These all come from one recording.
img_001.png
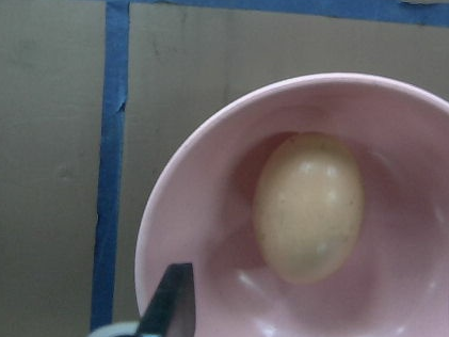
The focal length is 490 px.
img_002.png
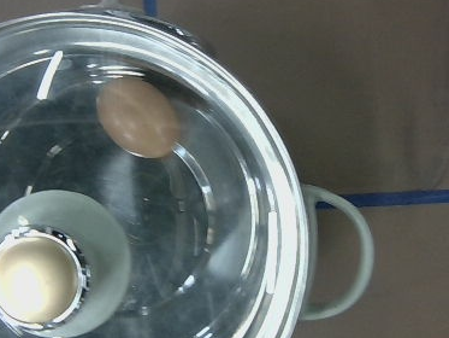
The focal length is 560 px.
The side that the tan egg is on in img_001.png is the right.
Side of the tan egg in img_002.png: left.
